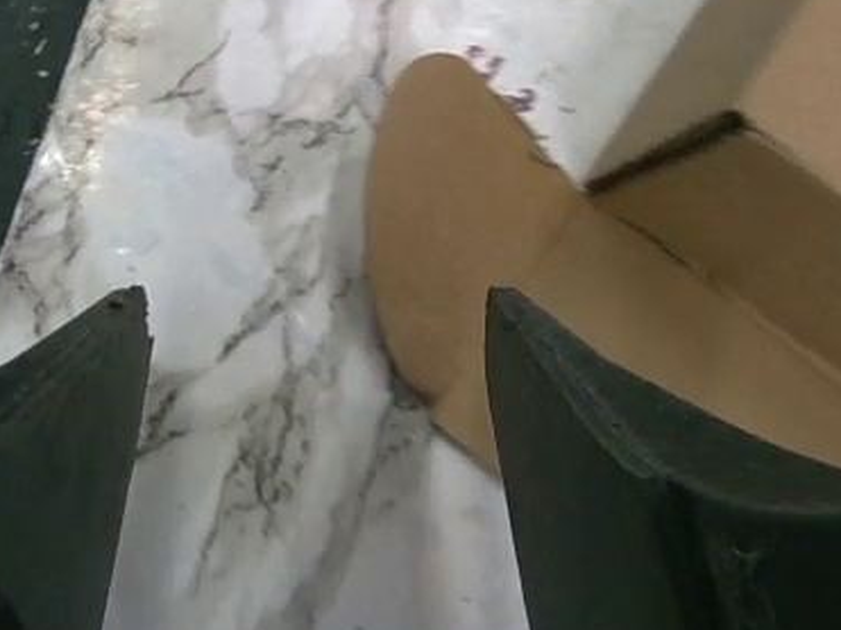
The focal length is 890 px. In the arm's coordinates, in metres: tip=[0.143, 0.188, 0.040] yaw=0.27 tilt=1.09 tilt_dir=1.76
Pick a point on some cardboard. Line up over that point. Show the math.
Cardboard: at (817, 245)
Where the gripper would land: (296, 323)
Gap right in the image: about 0.083 m
Gap up in the image: about 0.009 m
Image right, in the arm's axes = (cos(yaw), sin(yaw)) = (cos(0.27), sin(0.27)) = (0.964, 0.267)
Image up, in the arm's axes = (-sin(yaw), cos(yaw)) = (-0.267, 0.964)
Move = gap right * image right + gap up * image up = 0.083 * (0.964, 0.267) + 0.009 * (-0.267, 0.964) = (0.078, 0.031) m
New position = tip + move = (0.143, 0.188) + (0.078, 0.031) = (0.221, 0.219) m
Length of the move = sqrt(0.078^2 + 0.031^2) = 0.084 m
Already lined up (within 0.02 m)? 0.084 >= 0.02, so no
